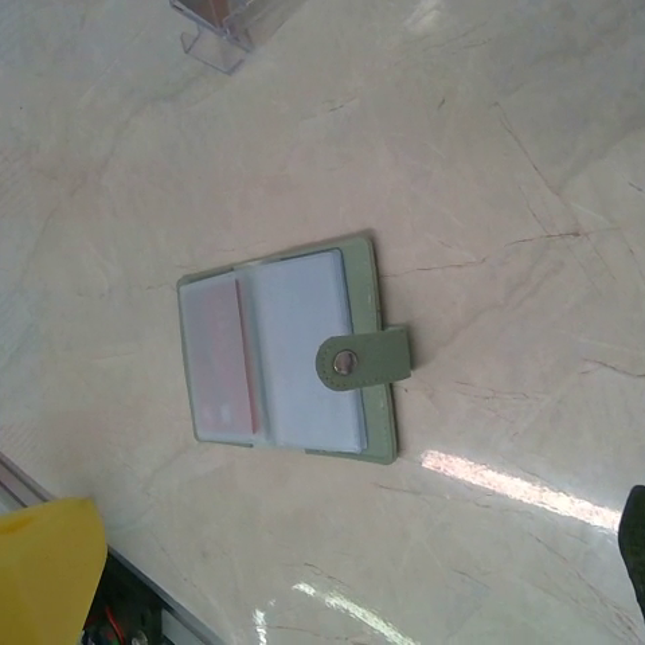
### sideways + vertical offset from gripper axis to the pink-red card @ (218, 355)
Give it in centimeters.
Move 8.2 centimeters to the left and 7.9 centimeters down.

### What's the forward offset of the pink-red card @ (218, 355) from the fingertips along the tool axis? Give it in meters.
I'd say 0.198 meters.

